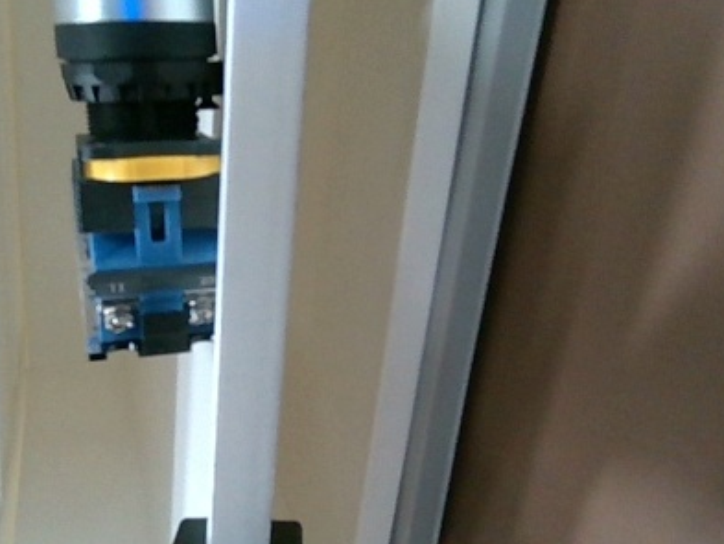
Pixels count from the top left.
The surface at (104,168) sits 13 centimetres from the camera.
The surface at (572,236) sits 18 centimetres from the camera.
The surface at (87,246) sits 14 centimetres from the camera.
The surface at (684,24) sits 15 centimetres from the camera.
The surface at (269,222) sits 11 centimetres from the camera.
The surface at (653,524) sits 15 centimetres from the camera.
